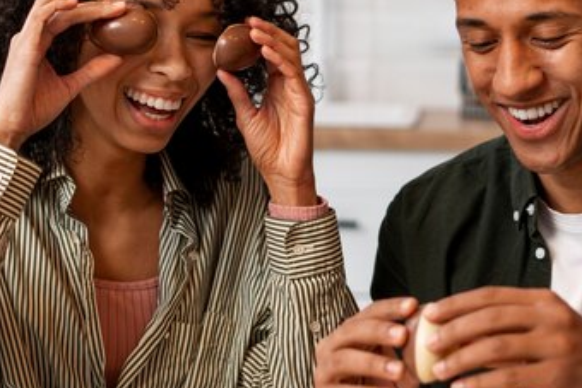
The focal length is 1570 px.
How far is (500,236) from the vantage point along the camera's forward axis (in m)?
1.95

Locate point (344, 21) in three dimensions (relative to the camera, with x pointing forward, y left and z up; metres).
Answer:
(4.03, -0.14, 0.44)

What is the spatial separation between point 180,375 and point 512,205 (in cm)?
46

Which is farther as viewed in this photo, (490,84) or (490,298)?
(490,84)

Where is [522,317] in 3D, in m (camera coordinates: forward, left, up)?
(1.40, -0.21, -0.11)

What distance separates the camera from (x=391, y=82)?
404cm

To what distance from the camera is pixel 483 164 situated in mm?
2019

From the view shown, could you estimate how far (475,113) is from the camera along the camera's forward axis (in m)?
3.67

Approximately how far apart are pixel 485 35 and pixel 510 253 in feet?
1.01

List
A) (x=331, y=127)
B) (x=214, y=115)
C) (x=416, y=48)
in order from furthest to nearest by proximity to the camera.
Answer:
(x=416, y=48)
(x=331, y=127)
(x=214, y=115)

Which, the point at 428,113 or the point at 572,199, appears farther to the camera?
the point at 428,113

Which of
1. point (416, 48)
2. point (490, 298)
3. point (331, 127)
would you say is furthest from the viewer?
point (416, 48)

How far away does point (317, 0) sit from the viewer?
3.91m

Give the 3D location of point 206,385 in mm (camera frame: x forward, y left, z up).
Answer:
(1970, 105, -238)

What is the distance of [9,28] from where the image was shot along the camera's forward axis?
6.76 ft

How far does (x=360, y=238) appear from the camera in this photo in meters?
3.33

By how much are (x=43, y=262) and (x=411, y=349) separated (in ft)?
2.04

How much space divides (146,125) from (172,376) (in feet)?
1.02

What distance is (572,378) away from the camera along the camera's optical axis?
1426mm

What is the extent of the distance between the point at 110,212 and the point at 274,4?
13.8 inches

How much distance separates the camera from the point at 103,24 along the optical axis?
1.86m

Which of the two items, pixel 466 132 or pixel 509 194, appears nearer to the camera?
pixel 509 194

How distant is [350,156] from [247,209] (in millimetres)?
1297
